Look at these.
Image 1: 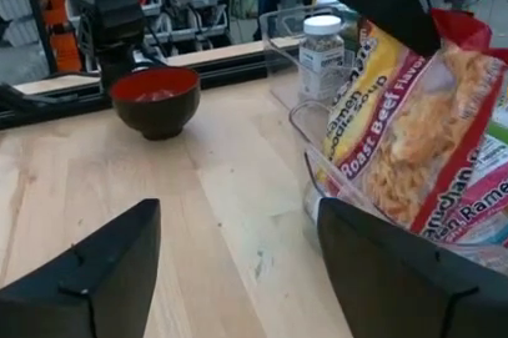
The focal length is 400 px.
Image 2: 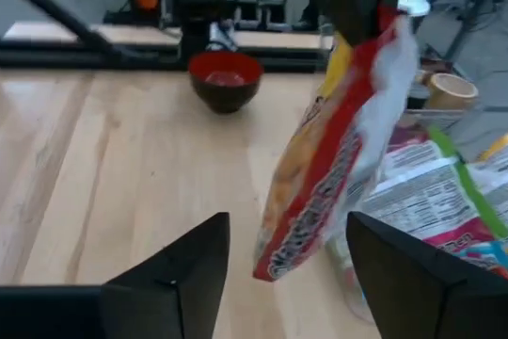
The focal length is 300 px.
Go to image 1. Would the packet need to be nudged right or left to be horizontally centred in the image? Left
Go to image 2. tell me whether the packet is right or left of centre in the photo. Right
